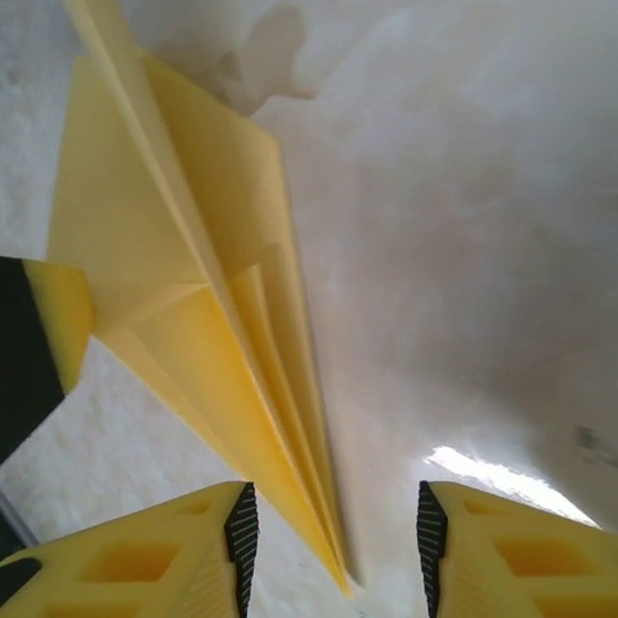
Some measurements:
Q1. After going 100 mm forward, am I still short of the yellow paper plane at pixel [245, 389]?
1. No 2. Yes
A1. 1. No

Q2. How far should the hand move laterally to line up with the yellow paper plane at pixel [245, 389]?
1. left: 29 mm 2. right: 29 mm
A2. 1. left: 29 mm

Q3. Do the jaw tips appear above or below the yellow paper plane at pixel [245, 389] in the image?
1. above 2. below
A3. 2. below

